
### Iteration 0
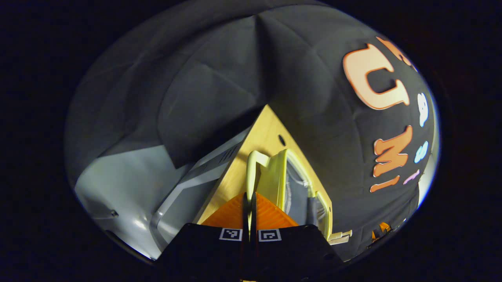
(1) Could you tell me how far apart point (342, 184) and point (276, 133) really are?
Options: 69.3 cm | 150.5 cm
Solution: 69.3 cm
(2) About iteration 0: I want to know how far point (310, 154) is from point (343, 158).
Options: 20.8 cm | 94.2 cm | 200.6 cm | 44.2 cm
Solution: 20.8 cm

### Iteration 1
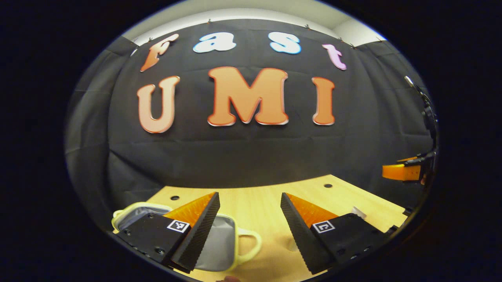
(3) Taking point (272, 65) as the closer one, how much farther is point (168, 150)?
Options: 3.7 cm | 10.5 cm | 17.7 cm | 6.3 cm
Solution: 10.5 cm
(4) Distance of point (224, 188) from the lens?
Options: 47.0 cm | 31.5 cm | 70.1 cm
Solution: 70.1 cm
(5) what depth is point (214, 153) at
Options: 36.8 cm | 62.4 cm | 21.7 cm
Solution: 62.4 cm

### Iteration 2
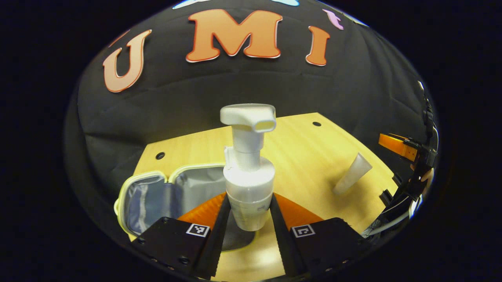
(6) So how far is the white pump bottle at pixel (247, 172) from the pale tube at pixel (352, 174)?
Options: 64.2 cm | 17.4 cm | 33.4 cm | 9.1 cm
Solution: 33.4 cm
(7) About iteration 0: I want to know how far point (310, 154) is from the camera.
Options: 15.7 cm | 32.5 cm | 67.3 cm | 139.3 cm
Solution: 67.3 cm
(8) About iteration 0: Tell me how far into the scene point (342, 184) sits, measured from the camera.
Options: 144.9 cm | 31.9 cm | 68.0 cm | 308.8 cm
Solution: 68.0 cm
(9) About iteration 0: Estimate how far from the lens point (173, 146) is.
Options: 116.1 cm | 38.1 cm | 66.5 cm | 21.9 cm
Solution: 66.5 cm
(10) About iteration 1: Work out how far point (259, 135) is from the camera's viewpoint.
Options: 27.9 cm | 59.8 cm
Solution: 59.8 cm
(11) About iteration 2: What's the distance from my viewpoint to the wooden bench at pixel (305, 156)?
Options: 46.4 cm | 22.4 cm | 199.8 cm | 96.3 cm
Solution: 46.4 cm
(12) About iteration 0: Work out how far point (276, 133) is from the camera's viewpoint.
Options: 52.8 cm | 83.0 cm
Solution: 52.8 cm
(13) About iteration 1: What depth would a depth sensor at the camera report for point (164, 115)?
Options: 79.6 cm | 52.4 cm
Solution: 52.4 cm
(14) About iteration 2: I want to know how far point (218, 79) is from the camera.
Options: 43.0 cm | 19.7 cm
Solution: 43.0 cm
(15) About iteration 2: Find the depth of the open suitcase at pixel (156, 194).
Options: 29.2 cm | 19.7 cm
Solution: 29.2 cm
